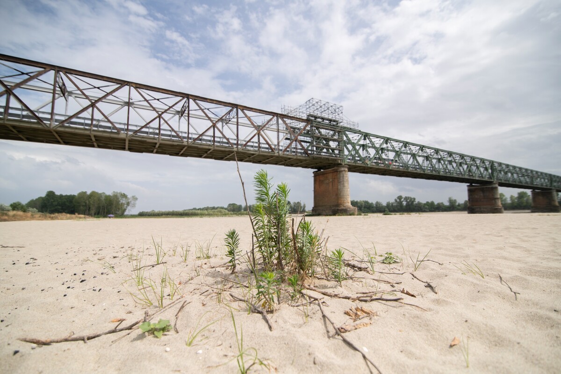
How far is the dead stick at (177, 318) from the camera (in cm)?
181.7
